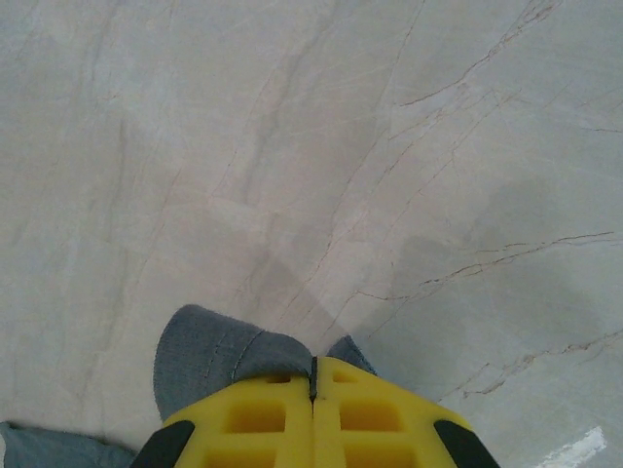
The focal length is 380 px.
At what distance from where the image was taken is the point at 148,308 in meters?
0.280

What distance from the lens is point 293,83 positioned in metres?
0.211

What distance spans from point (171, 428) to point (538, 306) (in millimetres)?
157

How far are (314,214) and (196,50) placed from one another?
0.441 ft

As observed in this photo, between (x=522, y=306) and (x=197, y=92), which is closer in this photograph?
(x=522, y=306)

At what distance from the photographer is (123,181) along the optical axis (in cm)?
28.4

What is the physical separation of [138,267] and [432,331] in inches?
8.30

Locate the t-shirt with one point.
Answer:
[209, 356]

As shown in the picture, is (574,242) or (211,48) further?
(211,48)

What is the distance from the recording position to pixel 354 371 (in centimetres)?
8.1

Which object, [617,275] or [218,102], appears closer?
[617,275]

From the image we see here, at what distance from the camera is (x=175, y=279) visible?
0.265 metres

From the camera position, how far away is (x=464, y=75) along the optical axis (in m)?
0.170

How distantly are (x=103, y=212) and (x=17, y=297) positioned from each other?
16.5cm

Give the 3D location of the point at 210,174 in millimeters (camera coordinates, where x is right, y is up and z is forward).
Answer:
(-61, 39, 243)

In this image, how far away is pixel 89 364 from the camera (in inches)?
12.64

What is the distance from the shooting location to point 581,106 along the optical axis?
0.495ft

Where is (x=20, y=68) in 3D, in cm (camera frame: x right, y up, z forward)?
(-25.6, 14.9, 33.9)
